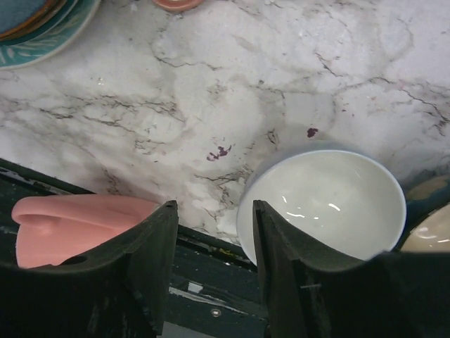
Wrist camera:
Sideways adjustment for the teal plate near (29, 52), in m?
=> Best guess: 0.138 m to the left.
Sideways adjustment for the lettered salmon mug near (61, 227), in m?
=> Best guess: 0.127 m to the left.
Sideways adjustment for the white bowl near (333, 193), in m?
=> Best guess: 0.106 m to the right.
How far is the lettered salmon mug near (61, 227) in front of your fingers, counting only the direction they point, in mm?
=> Roughly 27 mm.
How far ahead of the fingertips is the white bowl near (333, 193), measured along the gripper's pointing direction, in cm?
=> That'd be 6.9 cm.
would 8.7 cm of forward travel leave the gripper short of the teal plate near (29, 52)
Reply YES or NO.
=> YES.
